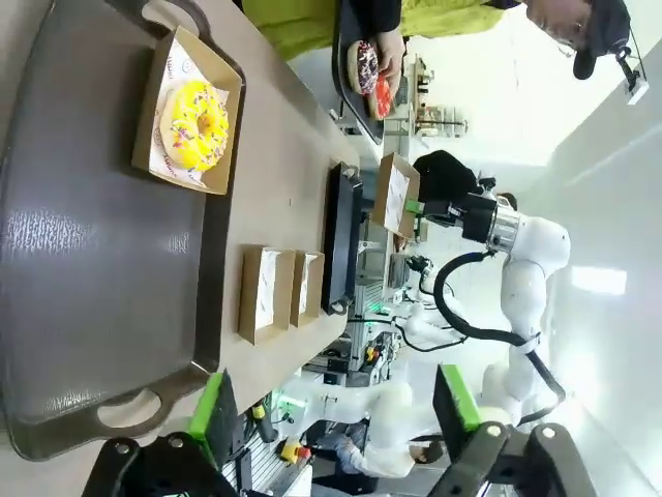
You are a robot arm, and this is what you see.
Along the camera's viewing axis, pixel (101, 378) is 279mm out.
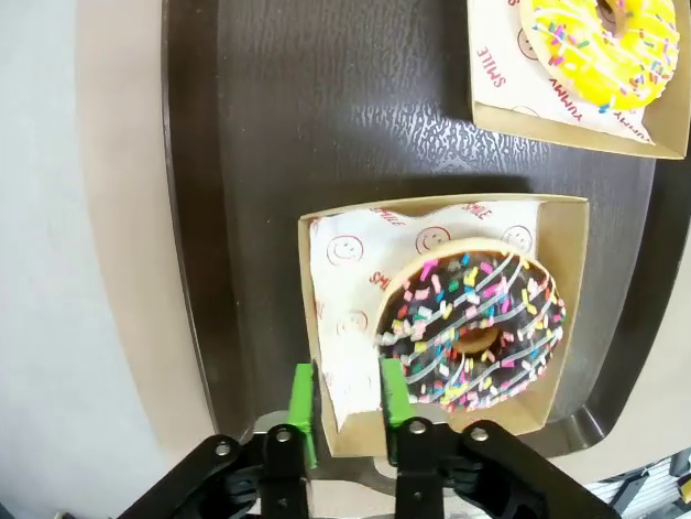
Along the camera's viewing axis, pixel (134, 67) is 170mm out.
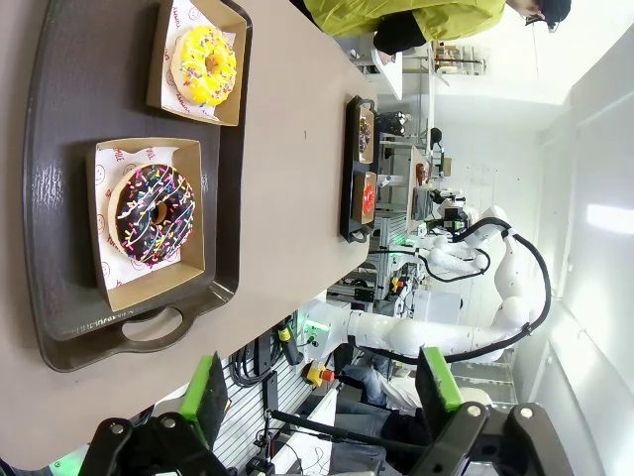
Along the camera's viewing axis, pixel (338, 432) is 758mm out.
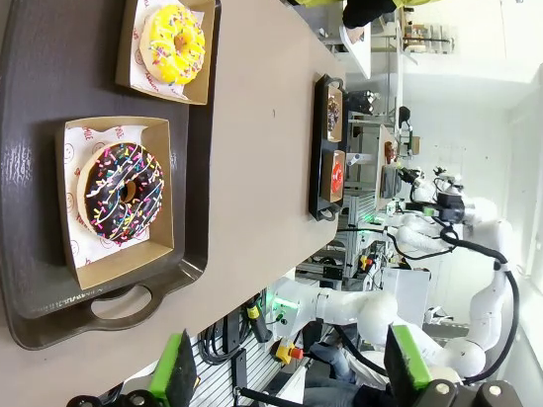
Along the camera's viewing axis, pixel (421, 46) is 3884mm out.
